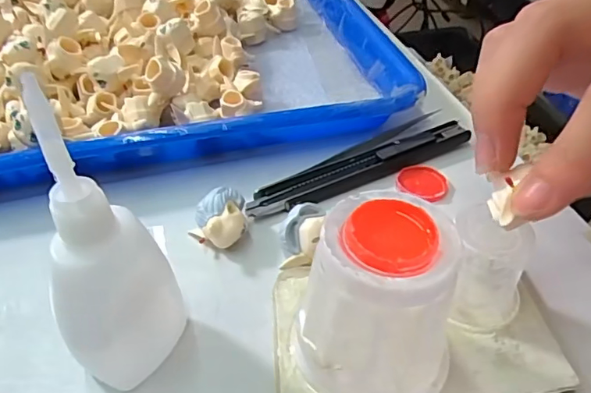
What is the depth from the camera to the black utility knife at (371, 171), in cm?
26.3
